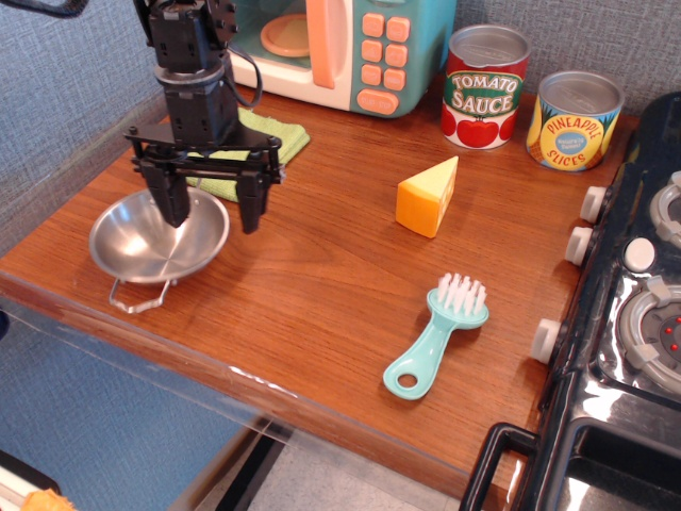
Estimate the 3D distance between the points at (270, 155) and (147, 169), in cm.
8.1
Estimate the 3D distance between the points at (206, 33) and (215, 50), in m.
0.011
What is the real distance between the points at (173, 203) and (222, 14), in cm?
13.3
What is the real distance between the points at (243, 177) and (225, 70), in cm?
6.6
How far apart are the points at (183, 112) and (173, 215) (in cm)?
8.1
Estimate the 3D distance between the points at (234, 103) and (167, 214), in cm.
8.7
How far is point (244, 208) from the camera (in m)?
0.419
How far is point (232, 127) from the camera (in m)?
0.416
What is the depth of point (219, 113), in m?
0.396
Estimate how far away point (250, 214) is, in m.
0.421
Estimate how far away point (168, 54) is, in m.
0.365
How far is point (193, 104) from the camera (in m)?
0.382
